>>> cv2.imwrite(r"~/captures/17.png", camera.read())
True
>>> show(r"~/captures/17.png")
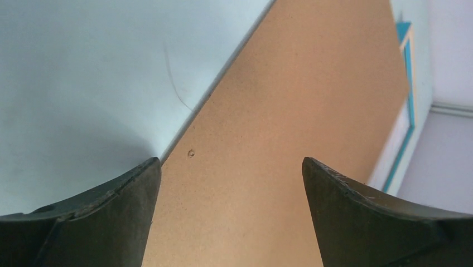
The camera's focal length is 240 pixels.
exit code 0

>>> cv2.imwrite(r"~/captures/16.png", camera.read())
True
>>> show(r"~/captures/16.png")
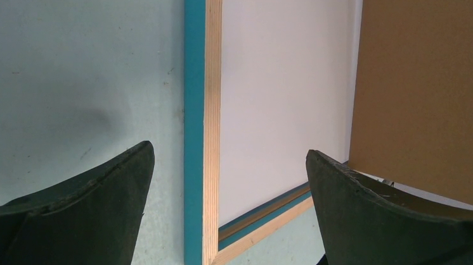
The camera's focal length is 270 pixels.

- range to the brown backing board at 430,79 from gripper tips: 32.1 centimeters
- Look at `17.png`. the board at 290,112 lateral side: right
